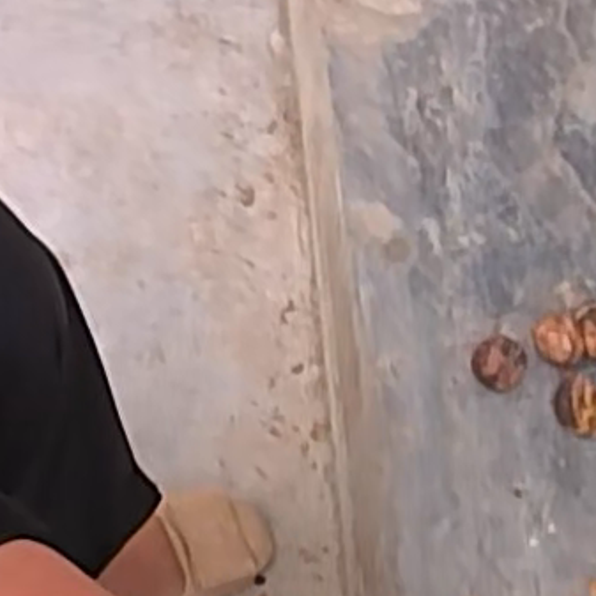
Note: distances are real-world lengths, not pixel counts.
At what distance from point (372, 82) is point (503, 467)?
289 mm

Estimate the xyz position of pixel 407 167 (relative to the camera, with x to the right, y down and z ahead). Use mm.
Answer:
(73, -87, 750)

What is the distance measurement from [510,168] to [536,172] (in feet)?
0.058

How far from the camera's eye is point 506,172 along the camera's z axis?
74.8 centimetres

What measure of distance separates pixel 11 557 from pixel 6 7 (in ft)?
2.664

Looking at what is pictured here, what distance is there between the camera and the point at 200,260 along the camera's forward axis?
915 mm

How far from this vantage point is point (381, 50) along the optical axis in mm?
795

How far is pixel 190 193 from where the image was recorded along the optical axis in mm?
944

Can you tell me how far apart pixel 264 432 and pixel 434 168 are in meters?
0.246

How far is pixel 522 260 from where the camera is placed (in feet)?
2.351

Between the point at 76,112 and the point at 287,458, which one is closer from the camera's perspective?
the point at 287,458

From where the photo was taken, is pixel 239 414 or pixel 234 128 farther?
pixel 234 128

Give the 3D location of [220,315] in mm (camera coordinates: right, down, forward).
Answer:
(-63, 14, 895)

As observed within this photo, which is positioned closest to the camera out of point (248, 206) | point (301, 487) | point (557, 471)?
point (557, 471)

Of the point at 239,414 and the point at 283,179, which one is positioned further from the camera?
the point at 283,179

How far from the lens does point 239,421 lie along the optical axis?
0.857 metres

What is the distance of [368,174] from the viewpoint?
2.432 feet

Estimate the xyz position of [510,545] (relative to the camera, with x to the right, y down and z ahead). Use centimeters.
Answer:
(12.0, 14.1, 63.0)

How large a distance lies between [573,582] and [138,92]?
583 millimetres

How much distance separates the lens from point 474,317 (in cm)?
69.8

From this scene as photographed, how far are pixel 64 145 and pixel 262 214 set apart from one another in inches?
7.24

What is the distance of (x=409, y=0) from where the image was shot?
81.1 centimetres

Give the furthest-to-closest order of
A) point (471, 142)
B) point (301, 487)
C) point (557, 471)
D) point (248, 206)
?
point (248, 206) > point (301, 487) > point (471, 142) > point (557, 471)
